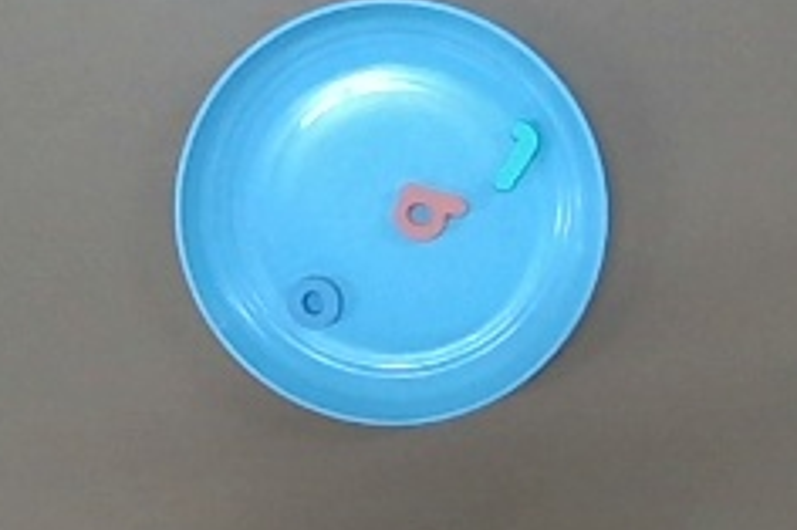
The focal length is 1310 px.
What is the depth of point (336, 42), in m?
0.600
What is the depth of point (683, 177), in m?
0.617
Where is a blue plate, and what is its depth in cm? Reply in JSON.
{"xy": [390, 177], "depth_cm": 61.4}
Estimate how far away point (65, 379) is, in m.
0.639
